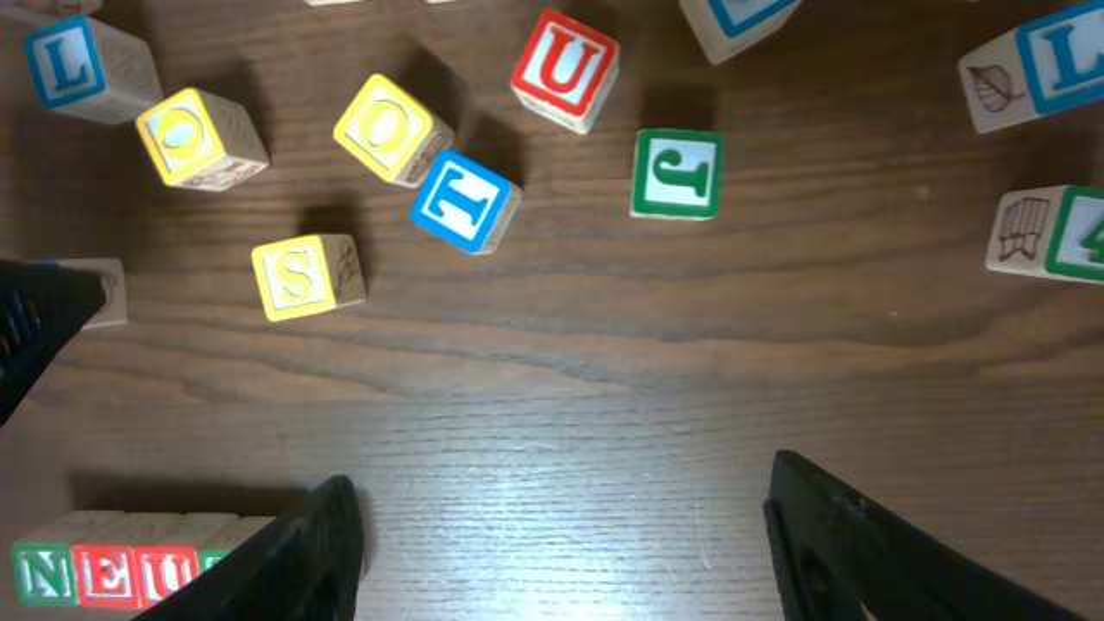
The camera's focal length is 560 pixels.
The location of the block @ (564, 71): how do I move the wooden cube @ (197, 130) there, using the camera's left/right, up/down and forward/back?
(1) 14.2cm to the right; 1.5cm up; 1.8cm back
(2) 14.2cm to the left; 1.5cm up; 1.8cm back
(1)
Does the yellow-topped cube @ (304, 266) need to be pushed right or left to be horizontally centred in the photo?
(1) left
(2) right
(2)
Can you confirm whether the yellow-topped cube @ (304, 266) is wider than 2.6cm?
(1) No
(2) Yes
(2)
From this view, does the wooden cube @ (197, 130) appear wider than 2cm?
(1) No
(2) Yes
(2)
